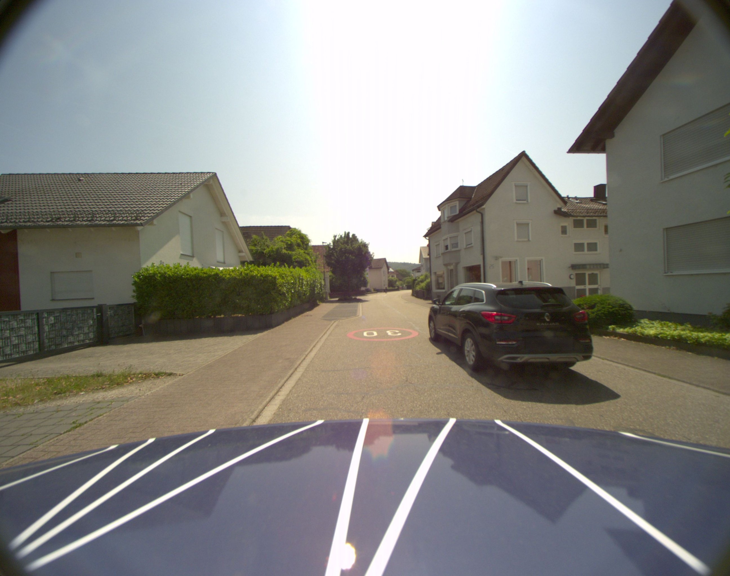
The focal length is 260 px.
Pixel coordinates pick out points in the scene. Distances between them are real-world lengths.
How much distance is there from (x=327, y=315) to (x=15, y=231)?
12.4 metres

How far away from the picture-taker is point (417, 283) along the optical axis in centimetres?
3521

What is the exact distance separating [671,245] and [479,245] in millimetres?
10272

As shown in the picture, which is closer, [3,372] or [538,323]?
[538,323]

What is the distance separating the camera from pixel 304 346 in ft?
24.7

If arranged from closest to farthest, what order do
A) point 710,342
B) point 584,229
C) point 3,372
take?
1. point 710,342
2. point 3,372
3. point 584,229

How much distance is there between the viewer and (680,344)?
5.26m

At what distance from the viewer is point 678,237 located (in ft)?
23.6

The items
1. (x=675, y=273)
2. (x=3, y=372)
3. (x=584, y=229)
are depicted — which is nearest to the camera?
(x=3, y=372)

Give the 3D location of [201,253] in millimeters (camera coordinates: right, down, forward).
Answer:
(-9279, -2117, 14408)

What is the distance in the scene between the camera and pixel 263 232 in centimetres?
2969

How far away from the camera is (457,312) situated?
5.89m

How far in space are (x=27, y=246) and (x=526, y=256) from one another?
80.7ft

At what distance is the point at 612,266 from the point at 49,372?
16.5 metres

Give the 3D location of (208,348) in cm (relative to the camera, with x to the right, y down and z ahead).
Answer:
(-481, 174, 779)

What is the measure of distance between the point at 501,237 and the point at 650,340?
12031 millimetres

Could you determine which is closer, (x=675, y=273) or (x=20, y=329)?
(x=20, y=329)

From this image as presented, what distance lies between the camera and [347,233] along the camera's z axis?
3158 centimetres

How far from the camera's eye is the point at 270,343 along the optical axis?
7998mm

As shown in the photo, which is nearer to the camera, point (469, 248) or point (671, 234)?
point (671, 234)

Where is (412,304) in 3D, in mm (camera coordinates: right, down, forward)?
(4063, 1163, 22459)

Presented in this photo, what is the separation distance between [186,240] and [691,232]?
1918 centimetres

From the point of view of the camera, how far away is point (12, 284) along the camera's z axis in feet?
31.8
